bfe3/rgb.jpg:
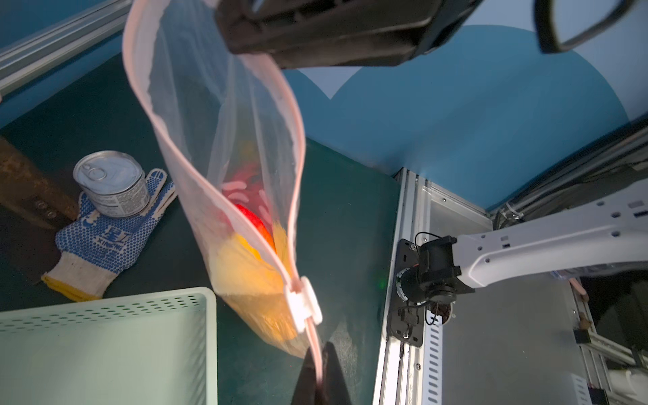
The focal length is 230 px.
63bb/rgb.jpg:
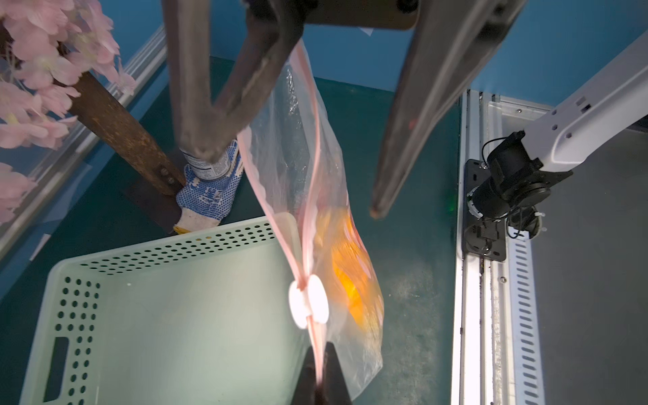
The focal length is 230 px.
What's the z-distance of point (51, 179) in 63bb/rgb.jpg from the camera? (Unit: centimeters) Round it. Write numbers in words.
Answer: Thirty-eight centimetres
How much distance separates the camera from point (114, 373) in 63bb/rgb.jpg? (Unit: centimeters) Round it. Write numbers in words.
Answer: Thirty-two centimetres
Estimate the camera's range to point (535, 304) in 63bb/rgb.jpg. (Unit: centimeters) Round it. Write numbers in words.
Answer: Thirty-seven centimetres
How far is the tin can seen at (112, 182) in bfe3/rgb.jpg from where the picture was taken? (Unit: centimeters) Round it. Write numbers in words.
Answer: Thirty-one centimetres
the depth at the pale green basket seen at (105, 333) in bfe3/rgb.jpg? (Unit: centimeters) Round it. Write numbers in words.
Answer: Thirty centimetres
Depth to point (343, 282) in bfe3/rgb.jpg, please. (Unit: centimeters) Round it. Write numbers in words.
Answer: Forty-three centimetres
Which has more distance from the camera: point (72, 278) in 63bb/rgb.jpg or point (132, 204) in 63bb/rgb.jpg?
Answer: Point (132, 204) in 63bb/rgb.jpg
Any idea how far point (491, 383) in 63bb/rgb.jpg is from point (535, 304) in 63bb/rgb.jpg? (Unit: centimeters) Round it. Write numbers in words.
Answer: Fifteen centimetres
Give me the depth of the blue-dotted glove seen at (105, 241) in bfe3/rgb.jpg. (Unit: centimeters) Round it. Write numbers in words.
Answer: Thirty-three centimetres
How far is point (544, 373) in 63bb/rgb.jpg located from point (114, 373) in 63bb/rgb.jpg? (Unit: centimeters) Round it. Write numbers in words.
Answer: Sixty-three centimetres
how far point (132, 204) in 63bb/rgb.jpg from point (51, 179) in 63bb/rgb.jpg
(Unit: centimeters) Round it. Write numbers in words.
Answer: Twelve centimetres
